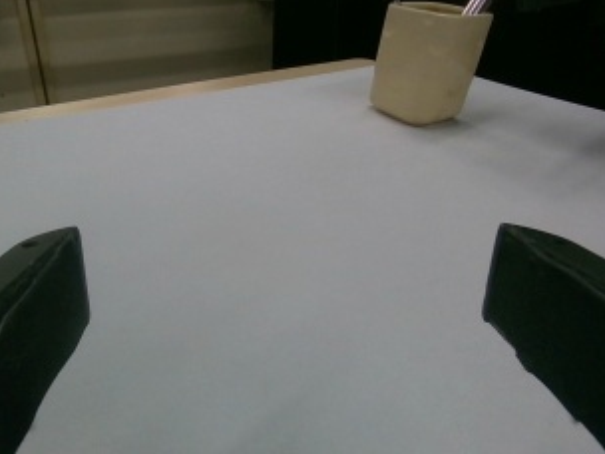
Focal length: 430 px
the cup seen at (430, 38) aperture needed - 9.5 cm
